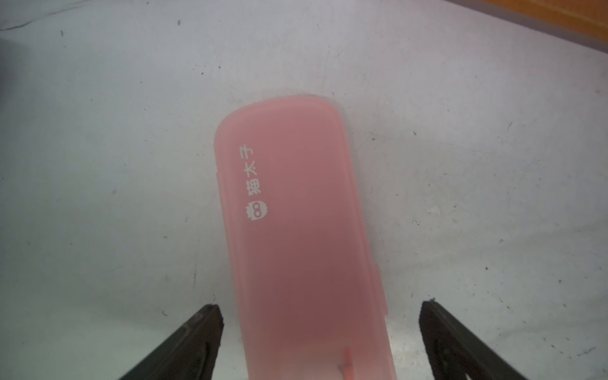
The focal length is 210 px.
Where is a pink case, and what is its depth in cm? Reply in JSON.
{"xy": [311, 301], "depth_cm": 12.2}
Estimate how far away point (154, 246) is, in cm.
12.3
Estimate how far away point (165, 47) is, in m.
0.132
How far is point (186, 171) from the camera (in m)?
0.126
